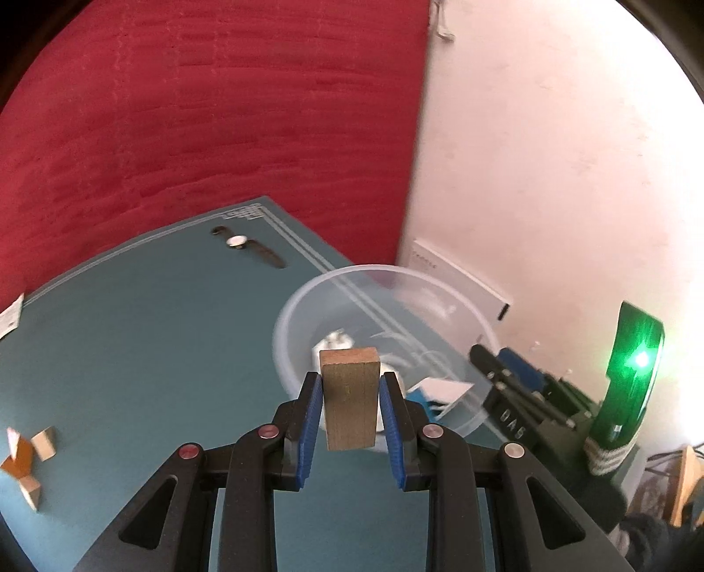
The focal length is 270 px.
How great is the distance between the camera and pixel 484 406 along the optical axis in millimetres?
144

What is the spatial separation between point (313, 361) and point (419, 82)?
31.96 inches

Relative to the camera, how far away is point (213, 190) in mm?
469

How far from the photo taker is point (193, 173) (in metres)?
0.42

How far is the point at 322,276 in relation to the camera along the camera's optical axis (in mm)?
305

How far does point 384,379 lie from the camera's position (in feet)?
0.38

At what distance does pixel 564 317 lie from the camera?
57.9cm

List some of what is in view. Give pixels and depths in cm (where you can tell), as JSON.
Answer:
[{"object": "wristwatch", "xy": [237, 240], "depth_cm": 39.6}, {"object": "teal table", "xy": [154, 352], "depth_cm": 23.8}, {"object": "blue-and-white box", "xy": [440, 392], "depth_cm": 21.7}, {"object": "brown wooden block", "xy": [350, 396], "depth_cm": 12.1}, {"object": "clear plastic bowl", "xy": [383, 269]}, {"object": "paper card", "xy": [11, 317]}]

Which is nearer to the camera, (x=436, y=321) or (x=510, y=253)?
(x=436, y=321)

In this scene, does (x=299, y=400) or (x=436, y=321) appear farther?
(x=436, y=321)

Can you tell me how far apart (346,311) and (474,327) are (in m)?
0.15

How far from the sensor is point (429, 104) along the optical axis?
64.1cm

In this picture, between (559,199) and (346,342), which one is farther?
(559,199)

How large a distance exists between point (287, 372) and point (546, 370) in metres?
0.80

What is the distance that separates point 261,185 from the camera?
0.53 metres

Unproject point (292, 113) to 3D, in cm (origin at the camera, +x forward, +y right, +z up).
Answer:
(46.3, -13.4, 42.2)

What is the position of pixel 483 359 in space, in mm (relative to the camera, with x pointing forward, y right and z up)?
(194, 101, -39)
